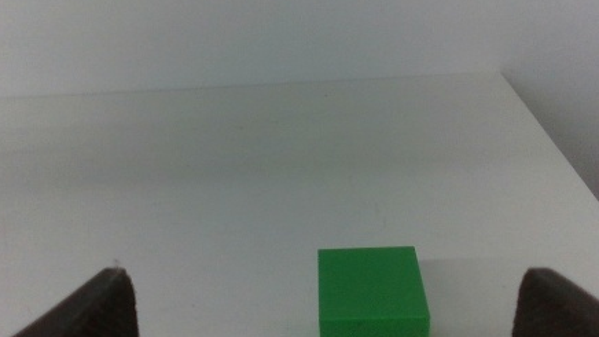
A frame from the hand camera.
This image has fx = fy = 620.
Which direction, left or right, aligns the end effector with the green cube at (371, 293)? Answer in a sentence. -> Relative to my fingers, the green cube at (371, 293) is on my right.
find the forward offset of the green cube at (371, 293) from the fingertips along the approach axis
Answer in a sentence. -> The axial distance from the jaws to the green cube at (371, 293) is 0.156 metres.
